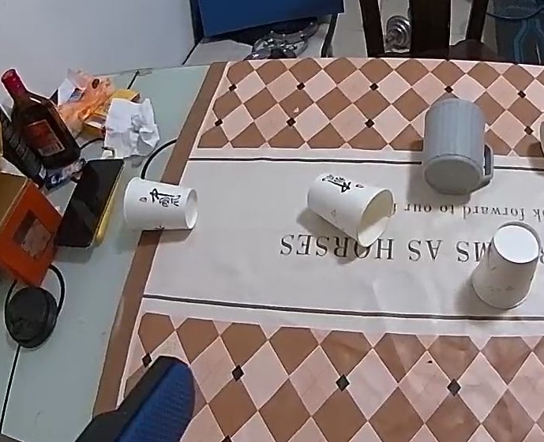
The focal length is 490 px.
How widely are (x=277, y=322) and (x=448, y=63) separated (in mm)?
510

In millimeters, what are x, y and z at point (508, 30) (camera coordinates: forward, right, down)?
(1610, 884, -753)

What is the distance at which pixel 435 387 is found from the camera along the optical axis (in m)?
0.470

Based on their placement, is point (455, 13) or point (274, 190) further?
point (455, 13)

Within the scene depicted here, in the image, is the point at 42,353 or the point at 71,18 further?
the point at 71,18

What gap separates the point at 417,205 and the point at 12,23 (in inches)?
28.77

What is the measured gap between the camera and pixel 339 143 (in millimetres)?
686

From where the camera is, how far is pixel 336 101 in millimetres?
735

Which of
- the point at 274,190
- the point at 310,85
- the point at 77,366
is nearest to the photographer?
the point at 77,366

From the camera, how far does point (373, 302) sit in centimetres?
54.1

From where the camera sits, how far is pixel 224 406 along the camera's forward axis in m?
0.510

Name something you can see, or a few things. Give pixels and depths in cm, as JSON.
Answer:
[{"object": "tabletop", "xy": [356, 441], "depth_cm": 45.8}, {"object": "grey mug", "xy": [455, 155], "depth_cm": 54.0}]

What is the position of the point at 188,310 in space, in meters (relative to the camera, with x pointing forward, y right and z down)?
(0.588, -0.106, 0.109)

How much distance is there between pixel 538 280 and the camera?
0.504 meters

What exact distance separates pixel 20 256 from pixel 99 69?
1.720 ft

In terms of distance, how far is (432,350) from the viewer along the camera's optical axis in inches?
19.39

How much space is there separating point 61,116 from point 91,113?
0.056 meters

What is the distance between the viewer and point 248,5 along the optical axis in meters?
1.345
